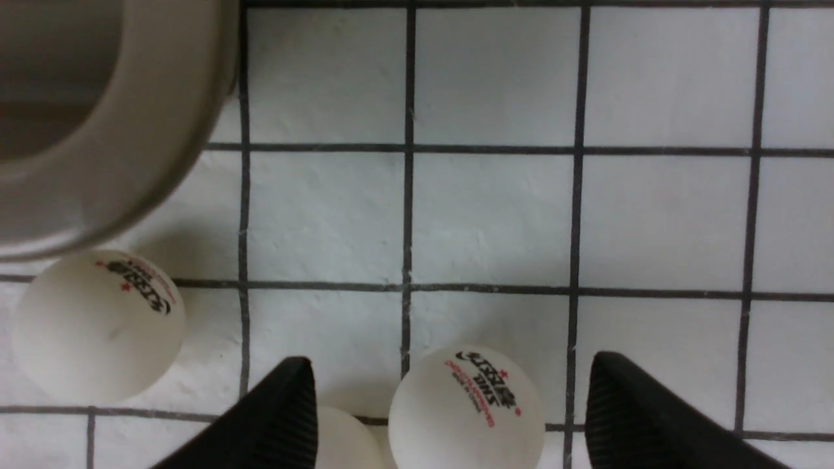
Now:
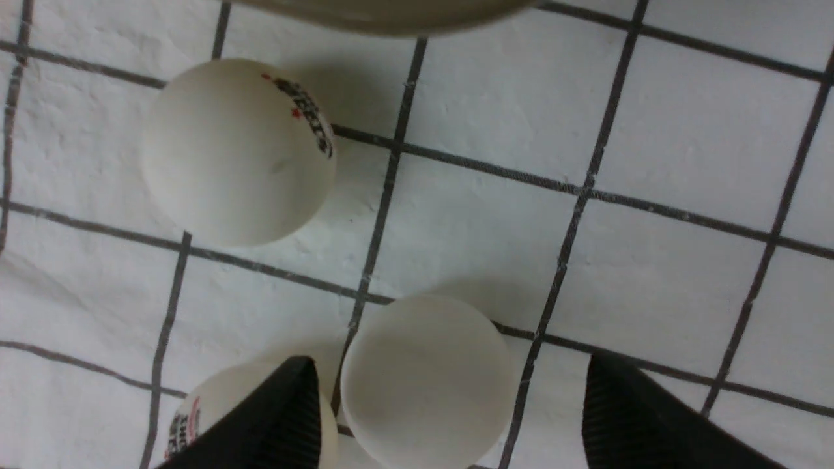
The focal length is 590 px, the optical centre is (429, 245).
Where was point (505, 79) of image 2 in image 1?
[317, 212]
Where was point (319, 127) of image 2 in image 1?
[151, 292]
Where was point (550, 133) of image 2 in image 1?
[365, 246]
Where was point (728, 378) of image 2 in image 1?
[578, 421]
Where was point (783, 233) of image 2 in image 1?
[582, 285]
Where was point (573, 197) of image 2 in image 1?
[397, 293]
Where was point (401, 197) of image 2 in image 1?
[257, 327]
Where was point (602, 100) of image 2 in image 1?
[399, 210]
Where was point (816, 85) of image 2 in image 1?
[570, 157]
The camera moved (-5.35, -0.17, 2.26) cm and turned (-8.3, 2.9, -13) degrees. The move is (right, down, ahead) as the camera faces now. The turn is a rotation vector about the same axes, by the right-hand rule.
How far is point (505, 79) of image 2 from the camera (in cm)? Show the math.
Match in image 1: (317, 212)
Lens distortion: small
Without the rotation = (317, 212) rotated by (8.3, -2.9, 13) degrees = (304, 96)
Shift in x = 304 - 505 = -201 px
Pixels from centre = 304 - 429 = -125 px
Depth = (focal length * move right - pixels from centre * move ahead) / shift = (590 * (-5.35) - (-125) * 2.26) / (-201) = (-3156.5 - (-282.5)) / (-201) = -2874 / (-201) = 14.3 cm
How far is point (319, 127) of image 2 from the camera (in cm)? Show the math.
Match in image 1: (151, 292)
Lens distortion: small
Without the rotation = (151, 292) rotated by (8.3, -2.9, 13) degrees = (118, 138)
Shift in x = 118 - 319 = -201 px
Pixels from centre = 118 - 429 = -311 px
Depth = (focal length * move right - pixels from centre * move ahead) / shift = (590 * (-5.35) - (-311) * 2.26) / (-201) = (-3156.5 - (-702.86)) / (-201) = -2453.64 / (-201) = 12.2 cm
